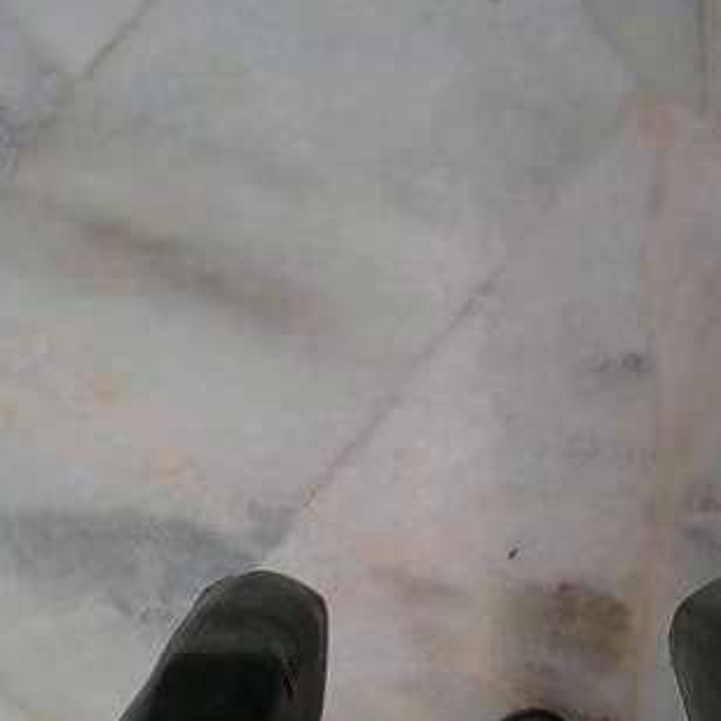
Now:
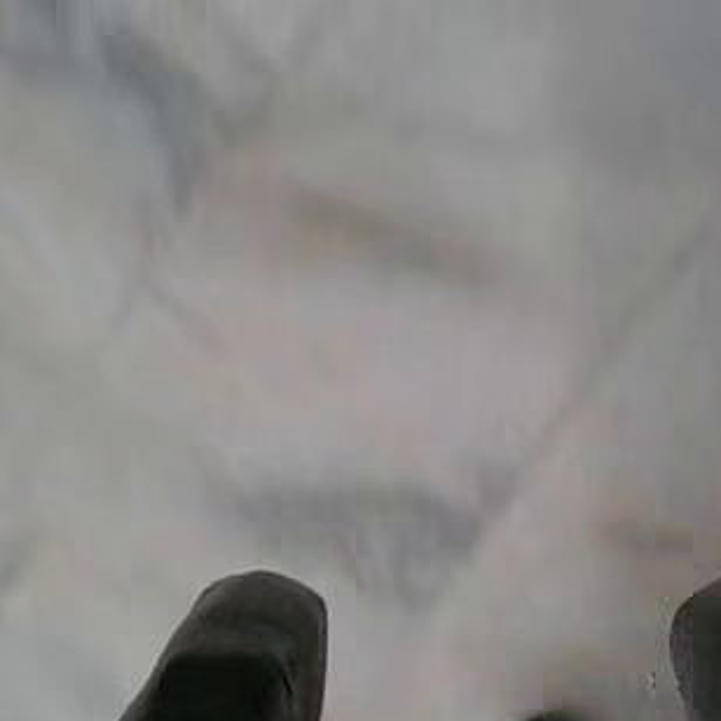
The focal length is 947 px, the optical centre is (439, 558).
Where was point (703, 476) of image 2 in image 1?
[477, 526]
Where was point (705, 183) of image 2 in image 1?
[497, 234]
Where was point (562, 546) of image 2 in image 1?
[333, 588]
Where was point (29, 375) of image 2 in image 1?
out of view
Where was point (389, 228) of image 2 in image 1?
[178, 254]
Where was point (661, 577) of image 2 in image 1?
[430, 624]
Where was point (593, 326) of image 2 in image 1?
[377, 369]
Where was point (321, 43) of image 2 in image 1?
[120, 58]
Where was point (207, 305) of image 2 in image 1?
out of view
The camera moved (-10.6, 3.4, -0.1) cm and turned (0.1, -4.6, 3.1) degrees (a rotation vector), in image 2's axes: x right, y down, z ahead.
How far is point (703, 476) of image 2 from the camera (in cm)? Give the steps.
Same point in image 1: (477, 526)
Lens distortion: small
With the camera's turn undone = (477, 526) rotated by (-0.1, 4.6, -3.1) degrees = (552, 523)
Shift in x = 552 - 703 = -151 px
Pixels from centre = 552 - 439 = 113 px
Depth = (focal length · move right - pixels from centre · move ahead) / shift = (947 · (-10.6) - 113 · (-0.1)) / (-151) = (-10038.2 - (-11.3)) / (-151) = -10026.9 / (-151) = 66.4 cm
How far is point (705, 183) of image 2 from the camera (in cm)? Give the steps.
Same point in image 1: (497, 234)
Lens distortion: small
With the camera's turn undone = (497, 234) rotated by (-0.1, 4.6, -3.1) degrees = (556, 229)
Shift in x = 556 - 705 = -149 px
Pixels from centre = 556 - 439 = 117 px
Depth = (focal length · move right - pixels from centre · move ahead) / shift = (947 · (-10.6) - 117 · (-0.1)) / (-149) = (-10038.2 - (-11.7)) / (-149) = -10026.5 / (-149) = 67.3 cm
